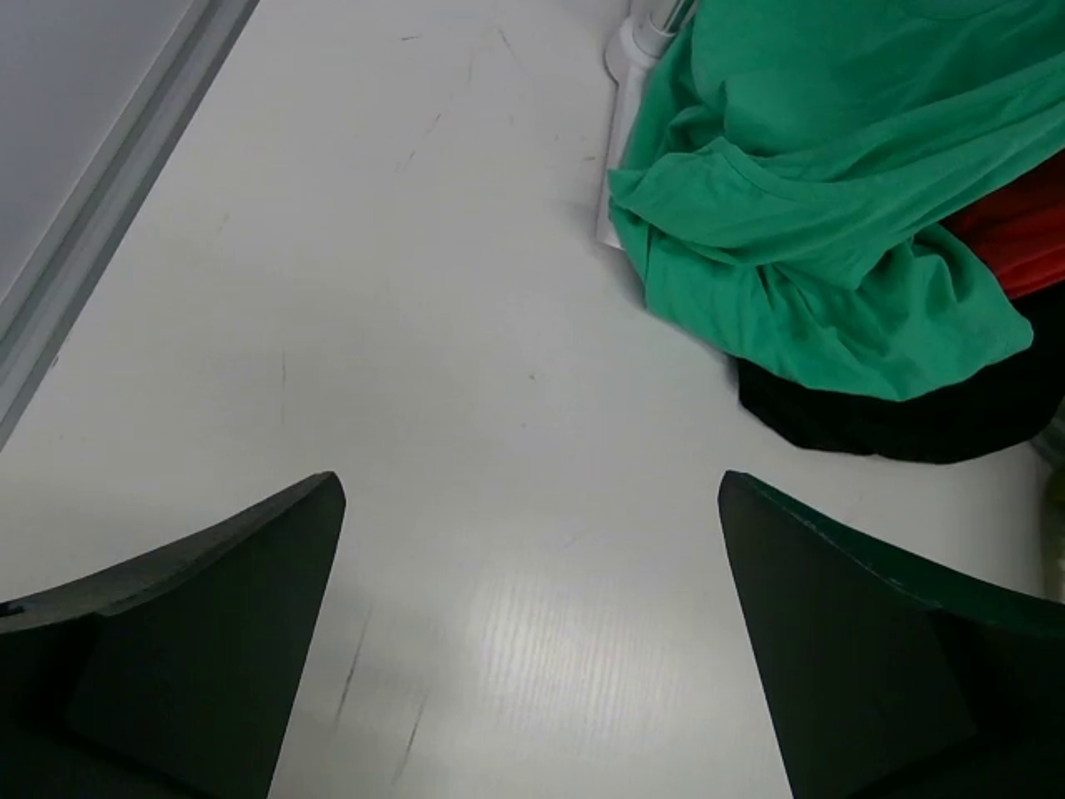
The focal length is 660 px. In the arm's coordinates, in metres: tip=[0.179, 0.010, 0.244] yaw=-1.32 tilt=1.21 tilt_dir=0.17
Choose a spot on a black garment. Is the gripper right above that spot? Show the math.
Black garment: at (992, 411)
Going straight down, the gripper lands at: (445, 568)
Error right in the picture ≈ 0.379 m
Error up in the picture ≈ 0.113 m
Picture right, in the arm's axes = (cos(yaw), sin(yaw)) = (cos(-1.32), sin(-1.32)) = (0.248, -0.969)
Picture up, in the arm's axes = (-sin(yaw), cos(yaw)) = (0.969, 0.248)
Move = error right × picture right + error up × picture up = 0.379 × (0.248, -0.969) + 0.113 × (0.969, 0.248) = (0.203, -0.339) m
Target = tip + move = (0.179, 0.010) + (0.203, -0.339) = (0.382, -0.329) m
Distance to move = √(0.203² + (-0.339)²) = 0.395 m
Lined up (within 0.02 m)? 0.395 ≥ 0.02, so no
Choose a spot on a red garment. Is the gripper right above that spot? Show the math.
Red garment: at (1015, 228)
Going straight down, the gripper lands at: (445, 568)
Error right in the picture ≈ 0.316 m
Error up in the picture ≈ 0.190 m
Picture right, in the arm's axes = (cos(yaw), sin(yaw)) = (cos(-1.32), sin(-1.32)) = (0.248, -0.969)
Picture up, in the arm's axes = (-sin(yaw), cos(yaw)) = (0.969, 0.248)
Move = error right × picture right + error up × picture up = 0.316 × (0.248, -0.969) + 0.190 × (0.969, 0.248) = (0.262, -0.259) m
Target = tip + move = (0.179, 0.010) + (0.262, -0.259) = (0.441, -0.249) m
Distance to move = √(0.262² + (-0.259)²) = 0.368 m
Lined up (within 0.02 m)? 0.368 ≥ 0.02, so no
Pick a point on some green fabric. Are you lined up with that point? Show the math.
Green fabric: at (807, 140)
Going straight down, the gripper lands at: (445, 568)
Error right in the picture ≈ 0.181 m
Error up in the picture ≈ 0.226 m
Picture right, in the arm's axes = (cos(yaw), sin(yaw)) = (cos(-1.32), sin(-1.32)) = (0.248, -0.969)
Picture up, in the arm's axes = (-sin(yaw), cos(yaw)) = (0.969, 0.248)
Move = error right × picture right + error up × picture up = 0.181 × (0.248, -0.969) + 0.226 × (0.969, 0.248) = (0.264, -0.119) m
Target = tip + move = (0.179, 0.010) + (0.264, -0.119) = (0.443, -0.109) m
Distance to move = √(0.264² + (-0.119)²) = 0.290 m
Lined up (within 0.02 m)? 0.290 ≥ 0.02, so no
